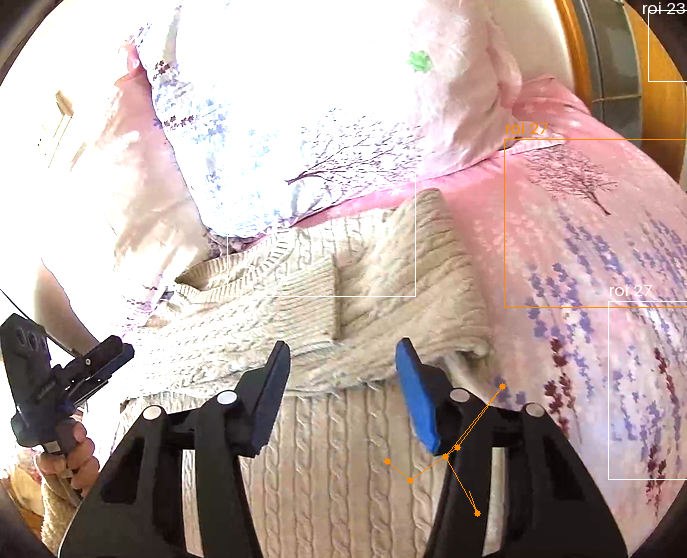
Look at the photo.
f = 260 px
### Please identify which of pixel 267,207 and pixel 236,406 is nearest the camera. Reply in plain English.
Between pixel 236,406 and pixel 267,207, the nearer to the camera turns out to be pixel 236,406.

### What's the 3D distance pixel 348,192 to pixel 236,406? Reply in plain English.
distance from pixel 348,192 to pixel 236,406 is roughly 0.250 m

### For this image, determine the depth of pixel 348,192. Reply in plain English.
The range from the camera to pixel 348,192 is 0.278 m.

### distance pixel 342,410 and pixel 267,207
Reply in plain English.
The estimated distance from pixel 267,207 to pixel 342,410 is 0.228 m.

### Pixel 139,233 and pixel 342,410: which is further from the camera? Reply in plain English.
Of pixel 139,233 and pixel 342,410, the one farther from the camera is pixel 139,233.

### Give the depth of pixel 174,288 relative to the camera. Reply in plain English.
The camera sees pixel 174,288 at a depth of 0.369 m.

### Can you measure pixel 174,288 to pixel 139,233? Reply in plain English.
The segment joining pixel 174,288 and pixel 139,233 has a length of 0.110 m.

